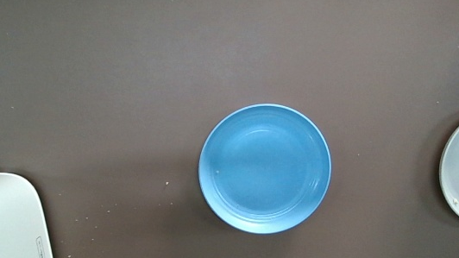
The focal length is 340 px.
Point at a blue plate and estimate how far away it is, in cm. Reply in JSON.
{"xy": [265, 165], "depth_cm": 51.7}
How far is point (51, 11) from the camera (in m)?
0.481
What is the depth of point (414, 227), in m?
0.543
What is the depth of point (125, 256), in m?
0.537
